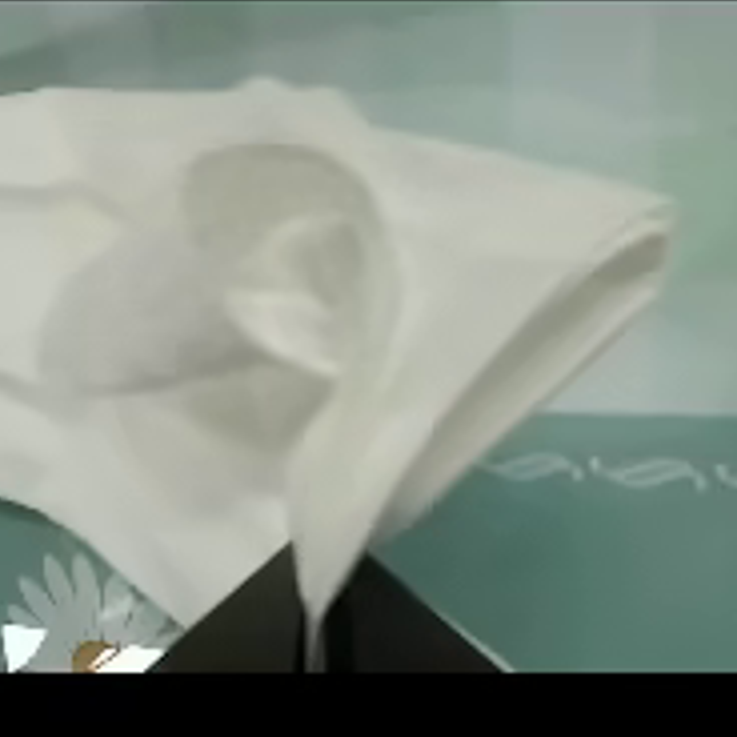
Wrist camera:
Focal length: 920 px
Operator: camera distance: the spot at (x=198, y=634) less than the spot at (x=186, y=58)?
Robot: Yes
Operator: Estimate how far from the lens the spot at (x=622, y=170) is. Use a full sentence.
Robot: The depth of the spot at (x=622, y=170) is 25.0 centimeters.
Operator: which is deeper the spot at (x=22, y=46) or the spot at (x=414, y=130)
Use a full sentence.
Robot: Between the spot at (x=22, y=46) and the spot at (x=414, y=130), the more distant from the lens is the spot at (x=22, y=46).
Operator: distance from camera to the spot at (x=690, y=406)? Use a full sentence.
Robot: By my estimate, the spot at (x=690, y=406) is 26.2 centimeters from the camera.
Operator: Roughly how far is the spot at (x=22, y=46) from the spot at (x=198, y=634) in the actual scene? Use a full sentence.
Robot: The estimated distance from the spot at (x=198, y=634) to the spot at (x=22, y=46) is 26.0 centimeters.
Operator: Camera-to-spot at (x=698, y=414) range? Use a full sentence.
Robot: The distance from the camera to the spot at (x=698, y=414) is 26.2 centimeters.
